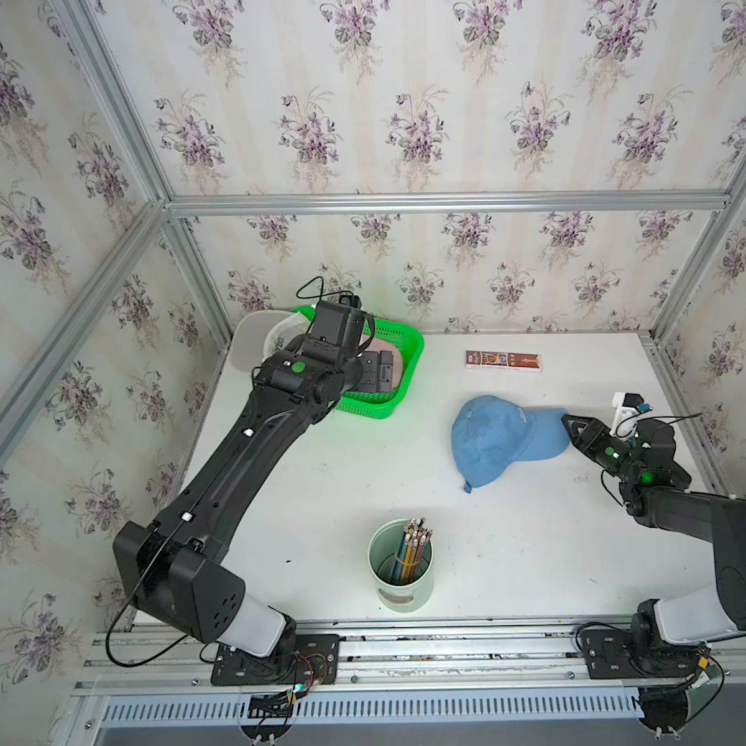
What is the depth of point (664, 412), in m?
1.083
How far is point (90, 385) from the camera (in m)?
0.775
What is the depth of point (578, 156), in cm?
93.1
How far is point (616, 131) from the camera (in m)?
0.892
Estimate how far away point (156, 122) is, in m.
0.852
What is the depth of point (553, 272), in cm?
113.9
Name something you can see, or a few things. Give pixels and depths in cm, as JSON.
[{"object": "coloured pencils bundle", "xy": [417, 534], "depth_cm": 69.9}, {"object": "green pencil cup", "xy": [406, 598], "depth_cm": 72.6}]
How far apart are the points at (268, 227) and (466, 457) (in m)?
0.679
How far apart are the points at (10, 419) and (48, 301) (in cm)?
20.3
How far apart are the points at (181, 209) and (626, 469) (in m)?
1.013
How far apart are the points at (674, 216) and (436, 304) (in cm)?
59.0
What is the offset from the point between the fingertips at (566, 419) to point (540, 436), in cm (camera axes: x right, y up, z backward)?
-5.2, -3.4, 0.1
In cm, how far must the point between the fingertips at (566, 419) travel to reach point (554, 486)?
13.8
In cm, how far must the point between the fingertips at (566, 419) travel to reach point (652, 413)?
16.2
